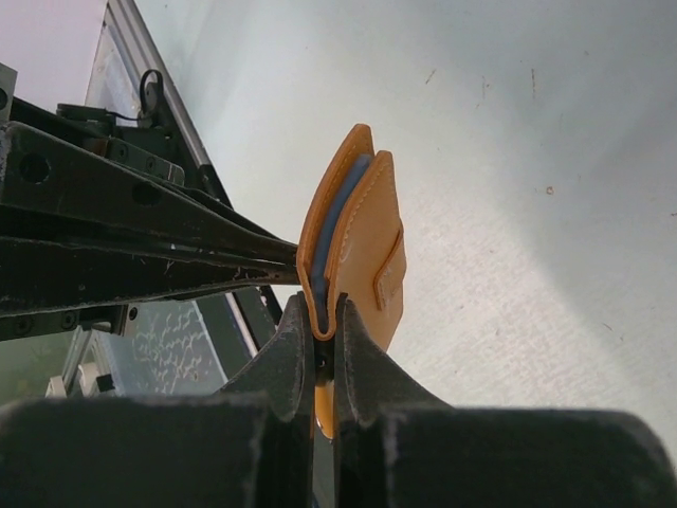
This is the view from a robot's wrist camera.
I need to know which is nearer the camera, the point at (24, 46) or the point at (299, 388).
Of the point at (24, 46) and the point at (299, 388), the lower depth value goes to the point at (299, 388).

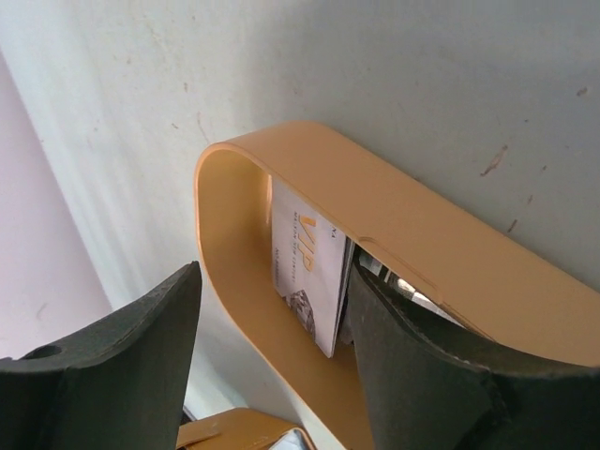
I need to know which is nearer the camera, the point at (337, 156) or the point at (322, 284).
Of the point at (337, 156) and the point at (322, 284), the lower depth value goes to the point at (337, 156).

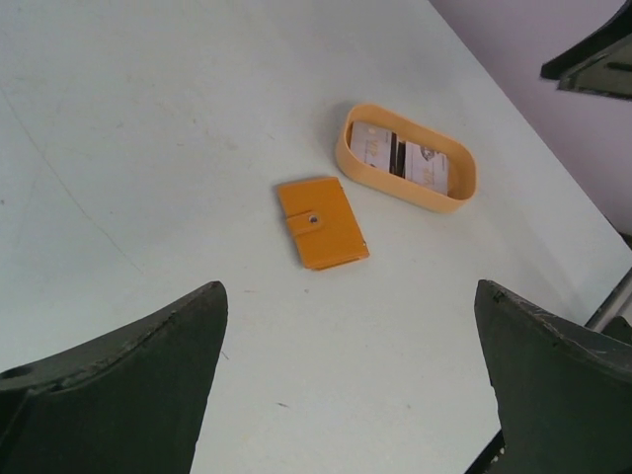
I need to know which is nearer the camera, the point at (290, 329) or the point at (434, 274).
Of the point at (290, 329) and the point at (434, 274), the lower depth value goes to the point at (290, 329).

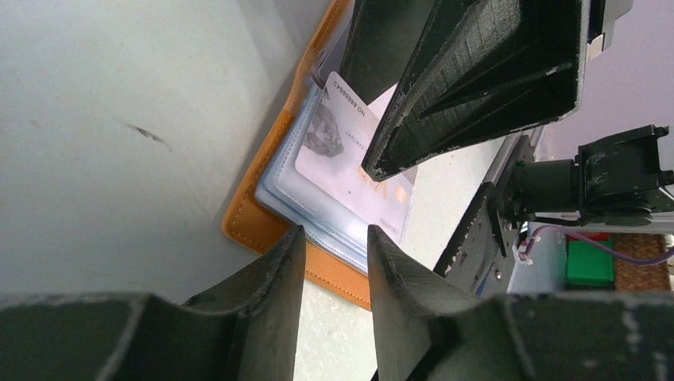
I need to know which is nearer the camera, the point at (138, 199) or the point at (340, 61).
Of the point at (138, 199) and the point at (340, 61), the lower depth value goes to the point at (138, 199).

